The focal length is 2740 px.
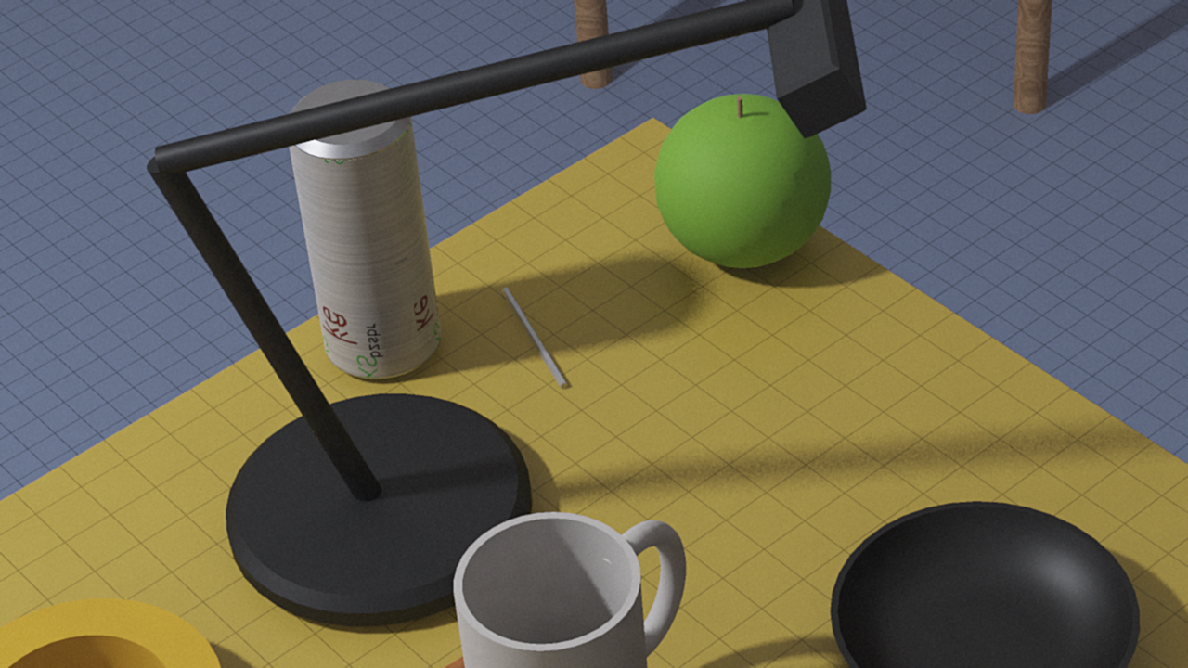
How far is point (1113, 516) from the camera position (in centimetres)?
113.8

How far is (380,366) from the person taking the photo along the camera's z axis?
3.995 feet

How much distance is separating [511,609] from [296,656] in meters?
0.112

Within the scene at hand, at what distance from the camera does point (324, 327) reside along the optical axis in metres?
1.220

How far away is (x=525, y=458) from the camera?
3.889 ft

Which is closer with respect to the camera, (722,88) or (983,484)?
(983,484)

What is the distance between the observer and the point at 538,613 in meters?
1.054

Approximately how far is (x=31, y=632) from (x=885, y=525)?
34.6cm

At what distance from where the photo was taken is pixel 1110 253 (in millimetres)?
2208

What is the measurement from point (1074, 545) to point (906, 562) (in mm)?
68

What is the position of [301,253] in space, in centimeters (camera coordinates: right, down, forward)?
(-24.3, -6.7, 227.3)

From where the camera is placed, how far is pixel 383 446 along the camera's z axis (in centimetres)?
117.1

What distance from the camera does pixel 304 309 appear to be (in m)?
2.221

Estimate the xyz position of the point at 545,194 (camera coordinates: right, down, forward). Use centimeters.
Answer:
(-2.3, -6.7, 131.9)

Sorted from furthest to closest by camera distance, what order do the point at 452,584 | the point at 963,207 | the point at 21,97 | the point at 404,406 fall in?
the point at 21,97 > the point at 963,207 > the point at 404,406 > the point at 452,584

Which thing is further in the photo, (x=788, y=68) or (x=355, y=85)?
(x=355, y=85)

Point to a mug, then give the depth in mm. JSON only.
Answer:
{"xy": [565, 594], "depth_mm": 1048}

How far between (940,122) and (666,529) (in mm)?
1361
